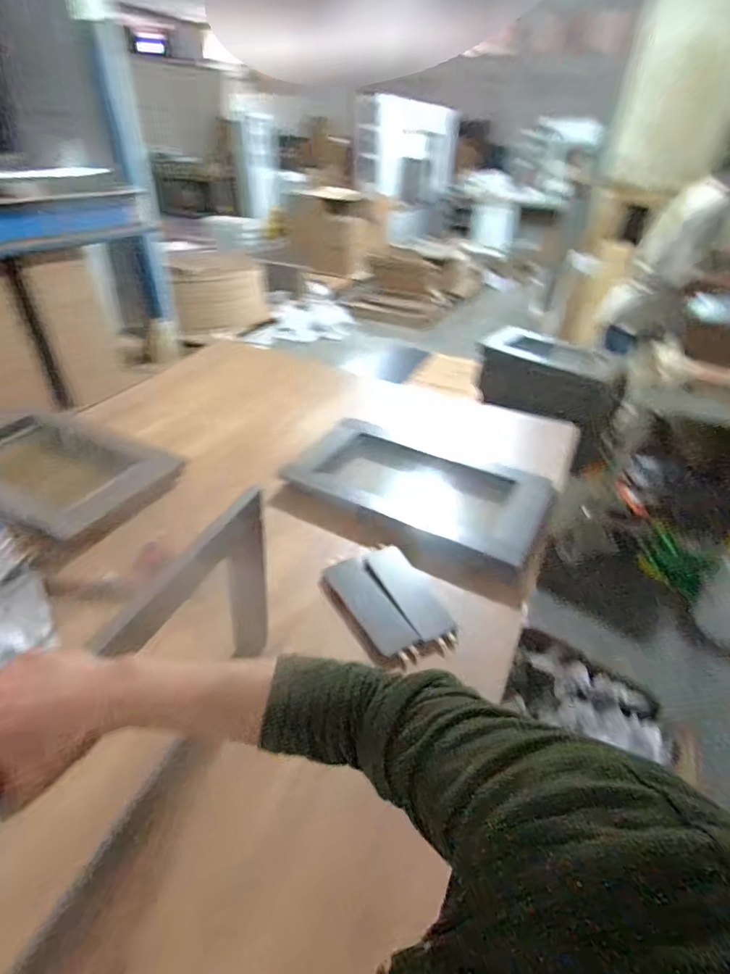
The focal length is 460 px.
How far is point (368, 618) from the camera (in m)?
0.74
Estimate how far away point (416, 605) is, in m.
0.77
